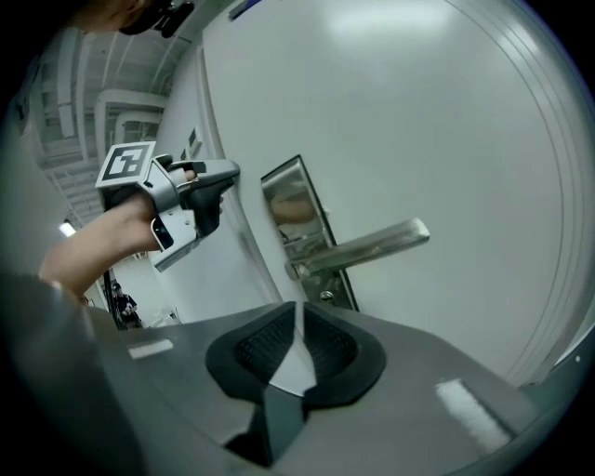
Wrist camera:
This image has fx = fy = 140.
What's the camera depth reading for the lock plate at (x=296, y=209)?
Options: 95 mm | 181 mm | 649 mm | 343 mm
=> 181 mm
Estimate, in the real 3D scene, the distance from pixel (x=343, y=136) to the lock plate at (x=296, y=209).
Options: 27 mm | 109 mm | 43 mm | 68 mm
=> 109 mm
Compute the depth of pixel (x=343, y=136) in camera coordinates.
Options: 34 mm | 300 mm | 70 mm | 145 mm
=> 145 mm
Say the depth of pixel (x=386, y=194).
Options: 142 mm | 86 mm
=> 142 mm
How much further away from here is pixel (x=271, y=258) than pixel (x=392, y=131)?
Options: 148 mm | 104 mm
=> 104 mm
